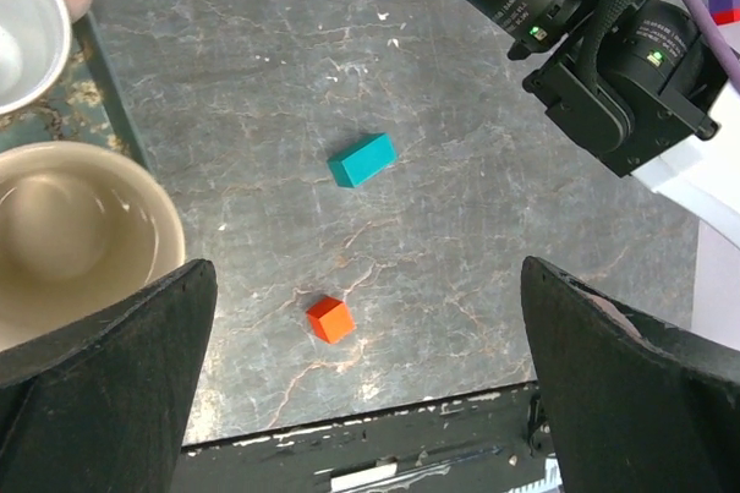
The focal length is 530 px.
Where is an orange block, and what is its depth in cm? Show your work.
Position in the image: (330, 318)
Edges: (319, 302), (342, 336)
Span in the image = √((342 − 319)² + (336 − 302)²) = 41 px
Real span ≈ 3.3 cm
Depth = focal length × real span / span in the image = 530 × 3.3 / 41 = 42.7 cm
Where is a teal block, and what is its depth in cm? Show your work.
Position in the image: (355, 165)
Edges: (334, 178), (391, 143)
Span in the image = √((391 − 334)² + (178 − 143)²) = 67 px
Real span ≈ 5.6 cm
Depth = focal length × real span / span in the image = 530 × 5.6 / 67 = 44.3 cm
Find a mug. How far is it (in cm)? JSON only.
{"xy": [53, 229], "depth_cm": 32.6}
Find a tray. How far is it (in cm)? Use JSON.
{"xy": [77, 113], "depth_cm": 33.2}
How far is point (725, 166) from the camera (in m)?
0.26
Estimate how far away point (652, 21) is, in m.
0.26
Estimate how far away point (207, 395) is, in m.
0.39
